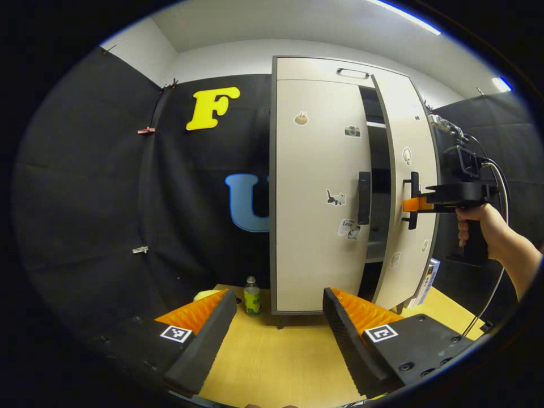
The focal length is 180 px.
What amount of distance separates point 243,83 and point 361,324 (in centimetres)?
111.0

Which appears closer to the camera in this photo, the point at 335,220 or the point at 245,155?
the point at 335,220

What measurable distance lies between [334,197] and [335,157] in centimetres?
11.1

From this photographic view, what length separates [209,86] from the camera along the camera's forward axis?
2.547ft

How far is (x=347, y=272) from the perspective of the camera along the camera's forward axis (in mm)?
438

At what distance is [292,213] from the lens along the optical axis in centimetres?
43.4

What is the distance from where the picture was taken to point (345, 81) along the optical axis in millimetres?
387

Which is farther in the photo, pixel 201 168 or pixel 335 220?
pixel 201 168

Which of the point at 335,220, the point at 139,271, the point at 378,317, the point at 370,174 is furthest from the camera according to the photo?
the point at 139,271

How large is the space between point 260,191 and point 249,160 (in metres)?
0.177

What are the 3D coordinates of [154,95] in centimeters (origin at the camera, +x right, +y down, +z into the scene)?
(-67.9, -70.5, 69.0)

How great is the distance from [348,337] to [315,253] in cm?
38.7

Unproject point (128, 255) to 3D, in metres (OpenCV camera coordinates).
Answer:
(-0.676, 0.267, 0.623)

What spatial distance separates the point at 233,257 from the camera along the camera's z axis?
0.872 m

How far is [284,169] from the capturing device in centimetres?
42.5

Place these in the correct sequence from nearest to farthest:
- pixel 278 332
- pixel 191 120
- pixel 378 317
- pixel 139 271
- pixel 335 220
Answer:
pixel 378 317 → pixel 335 220 → pixel 278 332 → pixel 139 271 → pixel 191 120

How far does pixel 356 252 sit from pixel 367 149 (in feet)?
1.011

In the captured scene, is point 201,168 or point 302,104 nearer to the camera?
point 302,104

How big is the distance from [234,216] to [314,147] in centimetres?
55.8

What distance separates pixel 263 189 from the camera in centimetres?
82.6

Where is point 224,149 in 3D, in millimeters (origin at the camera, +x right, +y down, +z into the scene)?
(-226, -295, 806)

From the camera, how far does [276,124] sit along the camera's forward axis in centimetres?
41.8

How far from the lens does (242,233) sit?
0.853 metres
